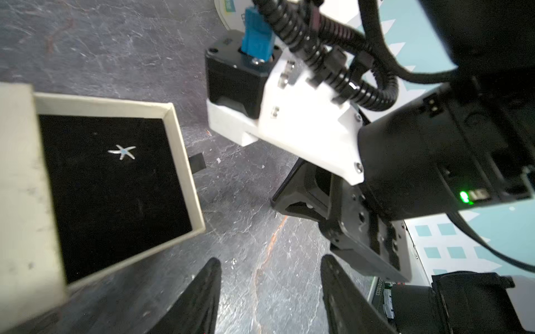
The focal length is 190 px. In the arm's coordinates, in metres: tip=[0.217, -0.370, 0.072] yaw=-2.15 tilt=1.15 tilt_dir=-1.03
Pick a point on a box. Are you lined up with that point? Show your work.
Box: pixel (99, 201)
Spot straight below the gripper: (211, 268)
Gap right in the picture ~ -0.073 m
Gap up in the picture ~ 0.026 m
Picture right, in the arm's axes = (cos(yaw), sin(yaw)) = (cos(-2.15), sin(-2.15)) = (-0.547, -0.837)
Picture up, in the arm's axes = (-sin(yaw), cos(yaw)) = (0.837, -0.547)
Move = gap right * picture right + gap up * picture up = -0.073 * (-0.547, -0.837) + 0.026 * (0.837, -0.547) = (0.062, 0.047) m
Goal = tip + move = (0.217, -0.370) + (0.062, 0.047) = (0.279, -0.323) m
Length of the move = sqrt(0.062**2 + 0.047**2) = 0.078 m
Lined up (within 0.02 m)? 0.078 >= 0.02, so no
